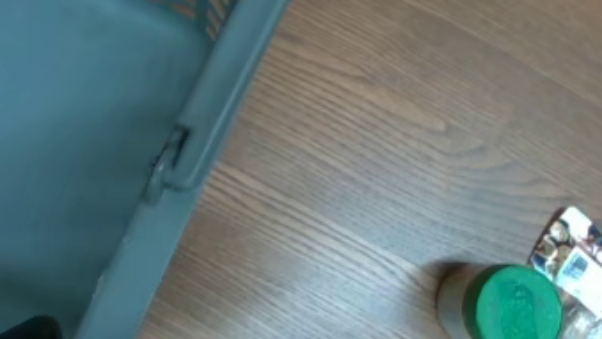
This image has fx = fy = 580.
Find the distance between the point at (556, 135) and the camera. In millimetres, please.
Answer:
Close to 503 mm.
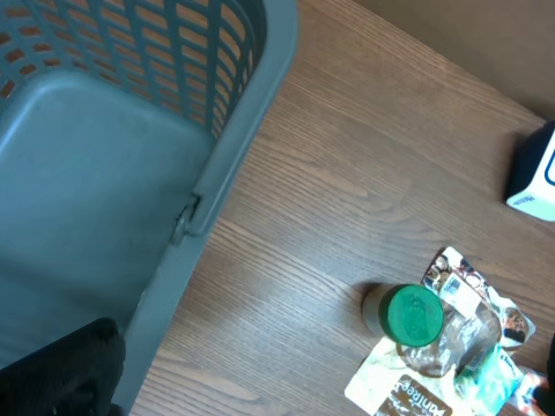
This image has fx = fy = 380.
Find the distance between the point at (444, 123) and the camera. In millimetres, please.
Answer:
Close to 529 mm.
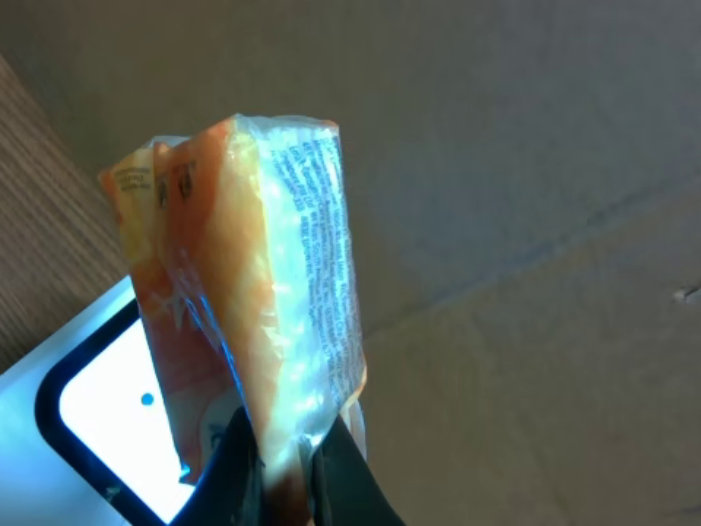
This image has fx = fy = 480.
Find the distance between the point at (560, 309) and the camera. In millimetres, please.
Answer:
Close to 223 mm.
